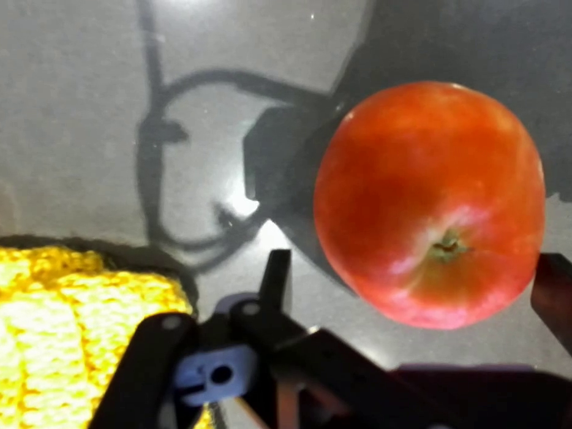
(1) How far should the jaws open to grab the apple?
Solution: ~7.3 cm
